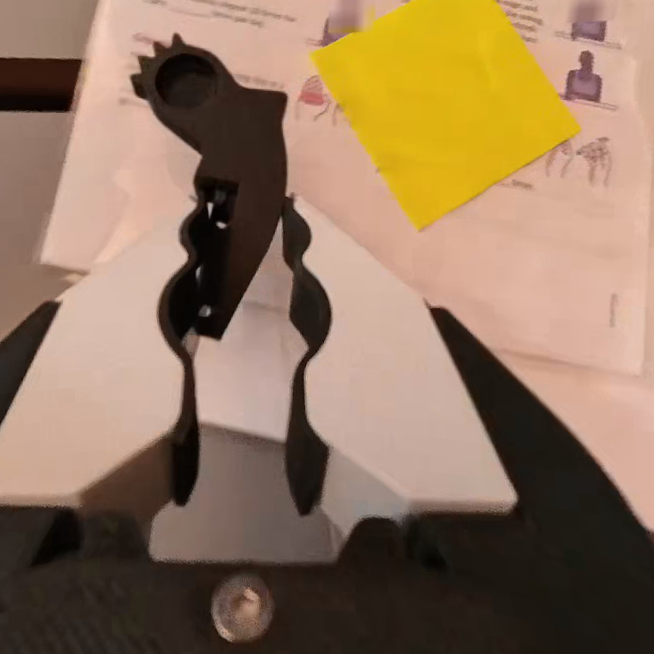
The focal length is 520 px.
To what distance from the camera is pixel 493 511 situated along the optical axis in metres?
0.07

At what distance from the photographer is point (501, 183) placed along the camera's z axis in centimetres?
20.3

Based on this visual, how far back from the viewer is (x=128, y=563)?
0.06 metres

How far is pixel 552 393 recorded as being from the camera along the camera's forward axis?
207mm

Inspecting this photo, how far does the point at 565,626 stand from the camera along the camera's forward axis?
62 mm

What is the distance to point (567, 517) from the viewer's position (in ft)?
0.23

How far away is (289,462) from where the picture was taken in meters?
0.08

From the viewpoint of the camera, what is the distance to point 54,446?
0.221 feet
